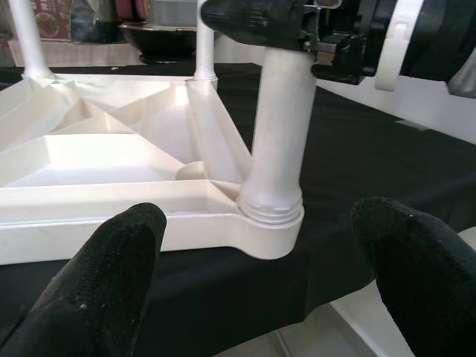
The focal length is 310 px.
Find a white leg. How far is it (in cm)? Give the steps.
Location: (270, 198)
Edges: (254, 132), (305, 141)
Apparent span = √((305 - 254)² + (141 - 132)²) = 52 px
True span ≈ 4.0 cm
Depth = focal length × true span / apparent span = 310 × 4.0 / 52 = 23.8 cm
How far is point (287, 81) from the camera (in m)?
0.20
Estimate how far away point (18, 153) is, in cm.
28.9
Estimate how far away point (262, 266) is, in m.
0.26
